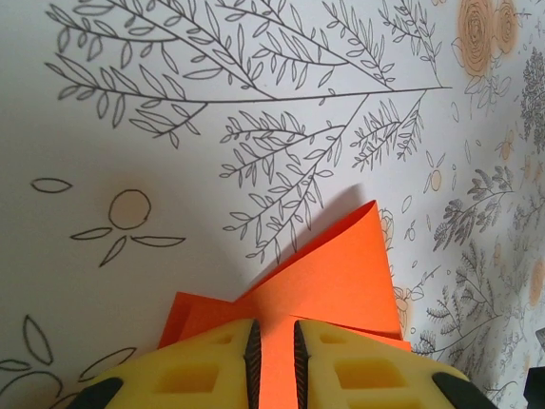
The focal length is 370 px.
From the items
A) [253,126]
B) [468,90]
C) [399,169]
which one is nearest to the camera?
[253,126]

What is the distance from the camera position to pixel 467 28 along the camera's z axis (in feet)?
0.550

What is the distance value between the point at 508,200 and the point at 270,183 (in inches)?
7.76

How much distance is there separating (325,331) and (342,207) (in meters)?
0.047

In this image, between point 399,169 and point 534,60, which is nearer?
point 399,169

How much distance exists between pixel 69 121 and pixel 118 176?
0.013 meters

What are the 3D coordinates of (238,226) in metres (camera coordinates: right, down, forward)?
(-0.008, 0.006, 0.092)

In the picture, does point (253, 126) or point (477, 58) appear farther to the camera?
point (477, 58)

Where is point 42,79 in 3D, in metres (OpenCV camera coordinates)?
(-0.039, -0.021, 0.061)

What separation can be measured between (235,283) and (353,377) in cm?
3.6

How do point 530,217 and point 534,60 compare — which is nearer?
point 534,60

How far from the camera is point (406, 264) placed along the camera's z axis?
15.0cm

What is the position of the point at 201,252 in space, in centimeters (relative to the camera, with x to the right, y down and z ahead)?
(-1.6, 1.1, 8.5)

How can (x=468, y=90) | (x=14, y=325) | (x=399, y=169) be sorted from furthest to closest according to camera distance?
(x=468, y=90) > (x=399, y=169) > (x=14, y=325)

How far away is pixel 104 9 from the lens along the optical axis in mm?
66

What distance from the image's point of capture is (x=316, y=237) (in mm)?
112

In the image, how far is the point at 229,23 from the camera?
0.084m

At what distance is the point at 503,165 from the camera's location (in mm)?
216

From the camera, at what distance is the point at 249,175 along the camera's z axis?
9.3cm

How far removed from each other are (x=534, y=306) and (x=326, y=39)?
30.2 cm

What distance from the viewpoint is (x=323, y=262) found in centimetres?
11.1

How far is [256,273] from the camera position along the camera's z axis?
97 millimetres
